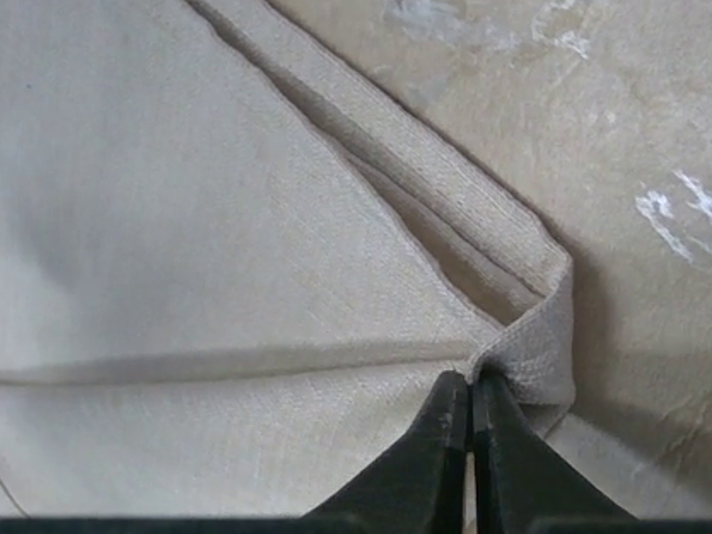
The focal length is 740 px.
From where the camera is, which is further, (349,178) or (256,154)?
(256,154)

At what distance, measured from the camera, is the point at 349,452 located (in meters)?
0.196

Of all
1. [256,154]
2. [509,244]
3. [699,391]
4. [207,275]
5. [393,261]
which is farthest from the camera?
[207,275]

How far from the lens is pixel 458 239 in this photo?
0.155m

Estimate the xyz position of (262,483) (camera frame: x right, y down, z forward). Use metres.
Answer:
(-0.028, 0.066, 0.228)

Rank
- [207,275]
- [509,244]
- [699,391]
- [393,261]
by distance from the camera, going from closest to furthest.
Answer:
[699,391] → [509,244] → [393,261] → [207,275]

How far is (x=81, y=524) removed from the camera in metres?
0.036

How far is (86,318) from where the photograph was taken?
0.944 ft

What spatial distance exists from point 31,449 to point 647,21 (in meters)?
0.318

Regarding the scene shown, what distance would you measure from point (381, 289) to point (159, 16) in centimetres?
10.2

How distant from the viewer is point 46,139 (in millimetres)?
276

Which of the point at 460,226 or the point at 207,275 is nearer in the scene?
the point at 460,226

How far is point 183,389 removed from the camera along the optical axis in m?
0.246

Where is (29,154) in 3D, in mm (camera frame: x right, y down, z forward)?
(-114, -39, 288)

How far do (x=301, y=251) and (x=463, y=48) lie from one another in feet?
0.226

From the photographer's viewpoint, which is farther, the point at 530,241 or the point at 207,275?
the point at 207,275

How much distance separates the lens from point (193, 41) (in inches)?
8.09

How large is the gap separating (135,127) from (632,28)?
0.159 m

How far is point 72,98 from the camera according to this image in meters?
0.258

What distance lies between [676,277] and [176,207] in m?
0.152

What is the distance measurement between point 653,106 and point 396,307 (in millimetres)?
74

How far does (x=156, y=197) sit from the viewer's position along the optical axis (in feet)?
0.774

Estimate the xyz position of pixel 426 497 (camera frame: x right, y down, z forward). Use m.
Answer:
(0.008, 0.026, 0.083)
